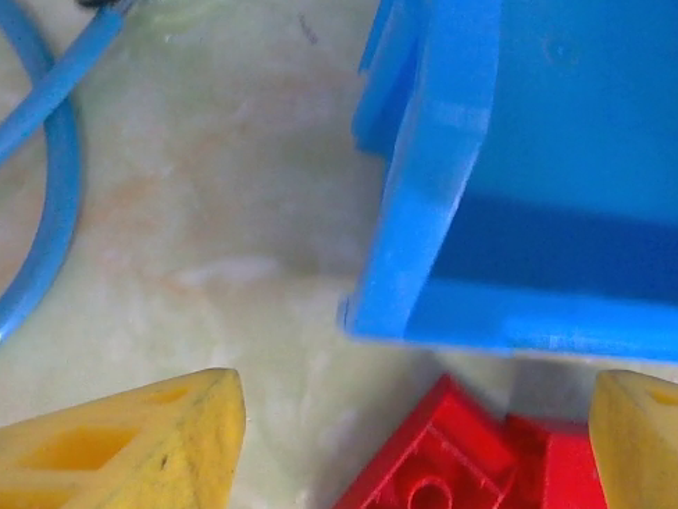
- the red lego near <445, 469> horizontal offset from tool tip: right by 1 centimetre
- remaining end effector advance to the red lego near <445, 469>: 3 centimetres
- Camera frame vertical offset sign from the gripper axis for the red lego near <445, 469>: down
